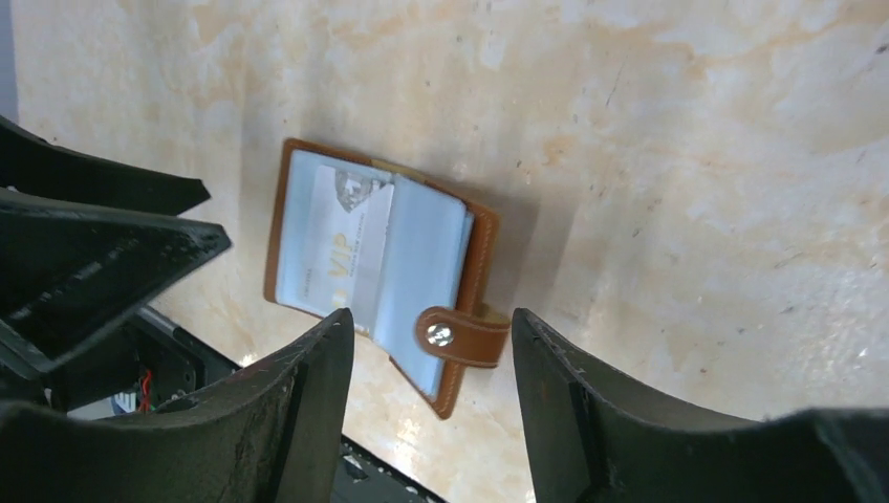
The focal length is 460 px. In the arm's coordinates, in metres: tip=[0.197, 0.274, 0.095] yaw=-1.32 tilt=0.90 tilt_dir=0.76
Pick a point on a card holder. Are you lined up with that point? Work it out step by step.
Card holder: at (461, 334)
Where the gripper would land if lowered straight down: (524, 280)
Error right in the picture ~ -0.006 m
Error up in the picture ~ -0.015 m
Picture right, in the arm's axes = (cos(yaw), sin(yaw)) = (cos(-1.32), sin(-1.32)) = (0.248, -0.969)
Picture up, in the arm's axes = (-sin(yaw), cos(yaw)) = (0.969, 0.248)
Move = error right * picture right + error up * picture up = -0.006 * (0.248, -0.969) + (-0.015) * (0.969, 0.248) = (-0.016, 0.002) m
New position = tip + move = (0.197, 0.274) + (-0.016, 0.002) = (0.181, 0.276) m
Length of the move = sqrt((-0.016)**2 + 0.002**2) = 0.016 m
Lined up (within 0.02 m)? 0.016 < 0.02, so yes
